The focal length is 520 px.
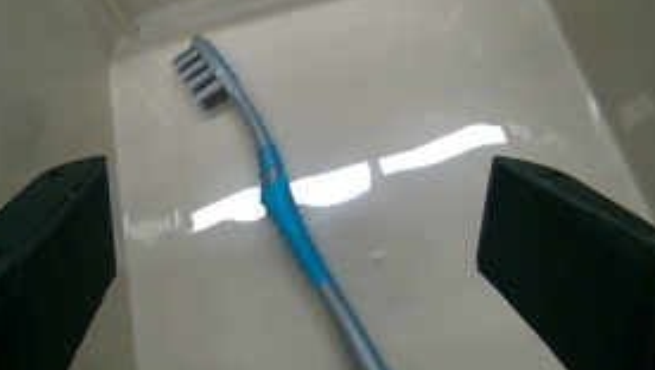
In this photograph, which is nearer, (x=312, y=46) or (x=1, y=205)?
(x=1, y=205)

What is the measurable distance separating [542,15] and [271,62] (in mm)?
103

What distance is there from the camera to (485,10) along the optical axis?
0.204 metres

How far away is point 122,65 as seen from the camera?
0.202 meters

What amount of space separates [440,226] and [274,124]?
0.228 ft

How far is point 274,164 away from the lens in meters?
0.179

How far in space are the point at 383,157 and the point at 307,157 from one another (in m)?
0.027

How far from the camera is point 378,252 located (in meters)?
0.176

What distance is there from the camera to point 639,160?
0.577 ft

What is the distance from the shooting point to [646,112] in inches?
6.64

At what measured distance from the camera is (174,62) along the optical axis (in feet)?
0.649

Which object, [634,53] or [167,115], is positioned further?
[167,115]

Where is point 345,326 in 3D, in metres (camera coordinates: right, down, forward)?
(0.005, 0.044, 0.163)

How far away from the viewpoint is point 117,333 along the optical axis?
16.2 centimetres

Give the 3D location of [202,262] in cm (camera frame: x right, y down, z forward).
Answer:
(-4.4, 2.7, 17.7)

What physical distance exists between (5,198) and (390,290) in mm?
117

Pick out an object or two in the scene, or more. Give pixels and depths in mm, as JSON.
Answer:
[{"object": "toothbrush", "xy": [300, 243], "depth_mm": 170}]
